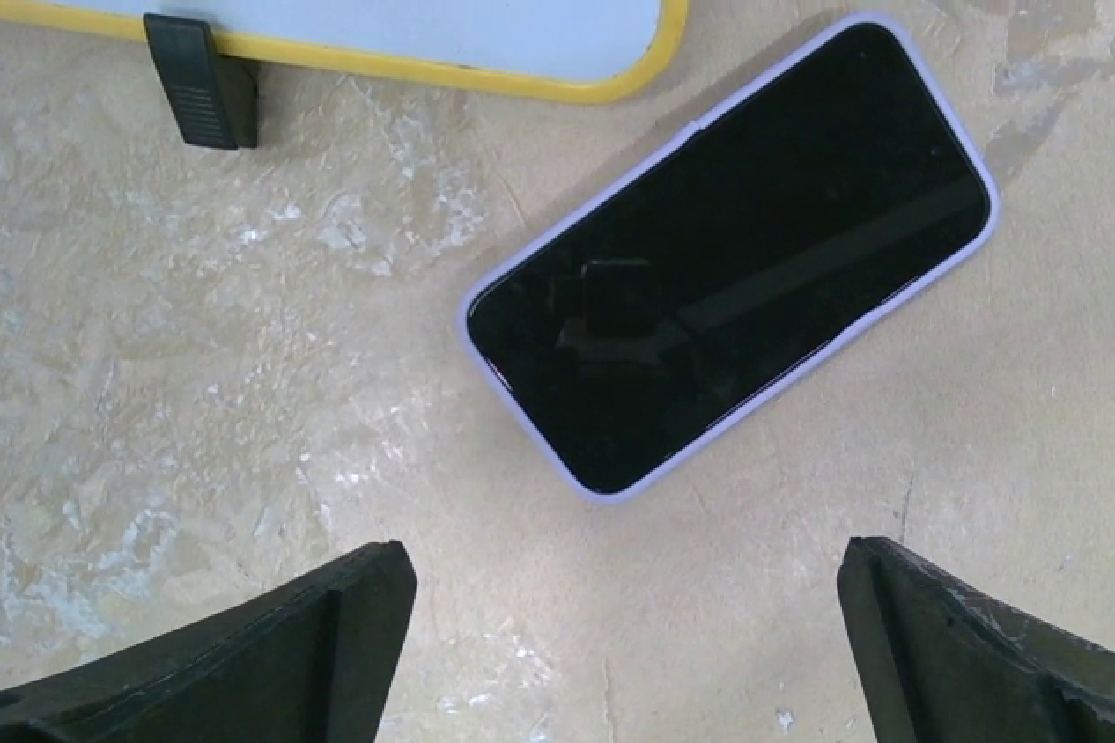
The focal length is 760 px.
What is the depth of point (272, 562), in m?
0.229
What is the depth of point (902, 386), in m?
0.236
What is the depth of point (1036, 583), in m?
0.253
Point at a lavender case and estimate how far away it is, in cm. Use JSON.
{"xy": [730, 256], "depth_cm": 21.3}
